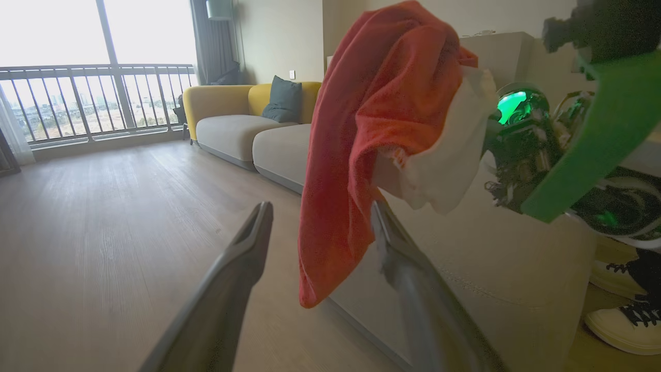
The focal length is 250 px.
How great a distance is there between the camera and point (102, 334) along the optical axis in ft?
2.242

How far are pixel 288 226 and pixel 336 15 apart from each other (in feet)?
6.684

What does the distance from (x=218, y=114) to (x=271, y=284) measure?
92.34 inches

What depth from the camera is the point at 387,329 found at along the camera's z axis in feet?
1.694

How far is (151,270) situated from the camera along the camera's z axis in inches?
37.06

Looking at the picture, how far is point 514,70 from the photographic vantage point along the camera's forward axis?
50.31 inches

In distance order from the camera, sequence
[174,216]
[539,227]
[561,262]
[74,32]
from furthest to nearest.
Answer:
[74,32] > [174,216] > [539,227] > [561,262]

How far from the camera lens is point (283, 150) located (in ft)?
4.844

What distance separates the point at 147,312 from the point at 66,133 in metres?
3.117

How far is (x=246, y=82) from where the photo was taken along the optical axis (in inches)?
134.41

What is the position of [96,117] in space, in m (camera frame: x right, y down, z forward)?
(-2.649, -0.697, 2.802)

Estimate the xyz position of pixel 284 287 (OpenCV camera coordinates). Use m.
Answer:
(-0.146, 0.364, 0.849)

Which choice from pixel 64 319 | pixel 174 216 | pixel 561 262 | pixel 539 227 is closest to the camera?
pixel 561 262

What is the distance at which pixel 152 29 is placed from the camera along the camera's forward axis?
2952 millimetres

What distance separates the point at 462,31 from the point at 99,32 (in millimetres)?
3588

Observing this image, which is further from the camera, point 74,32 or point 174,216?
point 74,32

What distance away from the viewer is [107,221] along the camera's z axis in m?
1.297

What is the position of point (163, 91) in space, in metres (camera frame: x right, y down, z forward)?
(-2.099, -1.110, 3.195)

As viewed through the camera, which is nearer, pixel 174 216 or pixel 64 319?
pixel 64 319

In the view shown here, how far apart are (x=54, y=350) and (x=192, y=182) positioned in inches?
50.30

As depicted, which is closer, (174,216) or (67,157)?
(174,216)

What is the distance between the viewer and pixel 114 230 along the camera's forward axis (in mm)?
1217

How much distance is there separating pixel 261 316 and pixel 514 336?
0.630 metres
